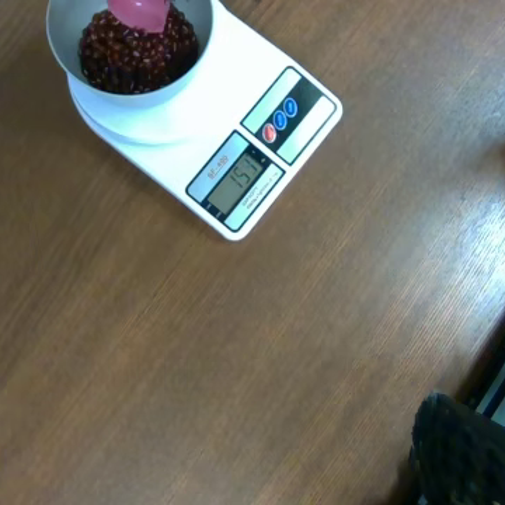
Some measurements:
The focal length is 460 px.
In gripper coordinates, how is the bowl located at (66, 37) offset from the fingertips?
Left: 4.3 in, then up: 2.7 in, then forward: 12.2 in

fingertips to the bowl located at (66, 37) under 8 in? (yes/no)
No

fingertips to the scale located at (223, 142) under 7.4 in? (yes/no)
No

